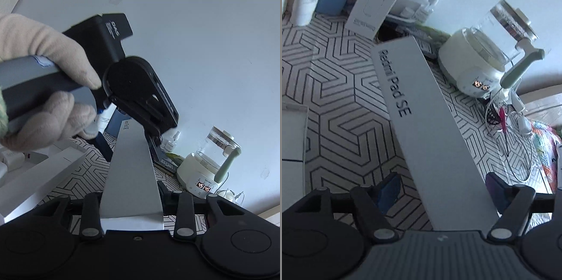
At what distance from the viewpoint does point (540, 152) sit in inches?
39.74

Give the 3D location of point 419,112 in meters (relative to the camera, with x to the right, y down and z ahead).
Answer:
(-0.001, -0.019, 0.137)

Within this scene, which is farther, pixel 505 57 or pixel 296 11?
pixel 505 57

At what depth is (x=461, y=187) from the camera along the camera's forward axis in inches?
4.81

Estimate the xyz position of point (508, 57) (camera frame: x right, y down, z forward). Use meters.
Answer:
(0.202, -0.195, 0.412)

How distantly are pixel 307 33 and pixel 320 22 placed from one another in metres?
0.051

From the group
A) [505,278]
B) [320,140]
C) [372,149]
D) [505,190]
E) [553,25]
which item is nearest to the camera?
[505,278]

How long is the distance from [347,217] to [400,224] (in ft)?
0.244

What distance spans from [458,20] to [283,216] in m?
0.600

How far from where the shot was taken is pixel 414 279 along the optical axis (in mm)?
43

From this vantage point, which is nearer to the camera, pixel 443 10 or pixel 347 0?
pixel 347 0

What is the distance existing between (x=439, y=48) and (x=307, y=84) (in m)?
0.360

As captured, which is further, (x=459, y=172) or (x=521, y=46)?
(x=521, y=46)

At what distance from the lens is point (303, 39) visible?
288mm

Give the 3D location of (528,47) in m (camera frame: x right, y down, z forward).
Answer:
(0.219, -0.193, 0.340)

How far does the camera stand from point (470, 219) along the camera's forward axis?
11.8 cm

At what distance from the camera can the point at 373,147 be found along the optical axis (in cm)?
28.5

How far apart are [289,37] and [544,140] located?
140.0 cm

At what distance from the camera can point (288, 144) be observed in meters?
0.187

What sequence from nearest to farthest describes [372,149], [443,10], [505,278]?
[505,278] < [372,149] < [443,10]

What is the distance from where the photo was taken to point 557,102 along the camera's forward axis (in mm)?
1005

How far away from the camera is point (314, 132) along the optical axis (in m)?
0.242

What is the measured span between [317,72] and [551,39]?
83.7cm
